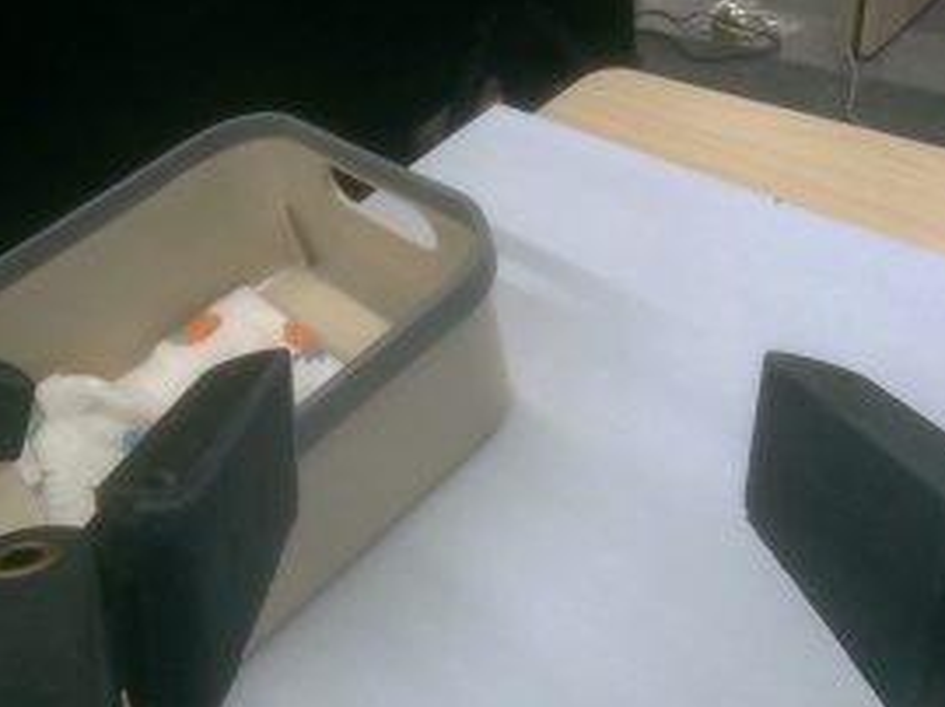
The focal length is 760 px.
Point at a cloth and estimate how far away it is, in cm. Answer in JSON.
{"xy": [96, 414], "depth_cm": 33.1}
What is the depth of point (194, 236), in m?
0.379
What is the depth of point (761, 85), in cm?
159.3
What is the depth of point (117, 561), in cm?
6.5
